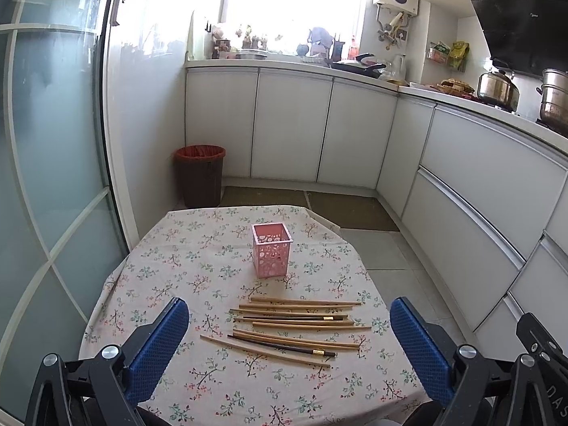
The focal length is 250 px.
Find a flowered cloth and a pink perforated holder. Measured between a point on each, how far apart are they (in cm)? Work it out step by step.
Flowered cloth: at (226, 396), depth ~ 32.4 cm
Pink perforated holder: at (271, 259), depth ~ 54.0 cm
Difference in the image plane ~ 21.0 cm
Depth difference = 54.0 - 32.4 = 21.6 cm
Distance = sqrt(difference in the image plane**2 + depth difference**2) = sqrt(21.0**2 + 21.6**2) = 30.1 cm
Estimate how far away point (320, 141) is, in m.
1.369
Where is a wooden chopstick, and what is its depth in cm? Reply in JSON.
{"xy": [206, 338], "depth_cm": 40.9}
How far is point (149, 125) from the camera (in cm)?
81.5
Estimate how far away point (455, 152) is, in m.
0.805
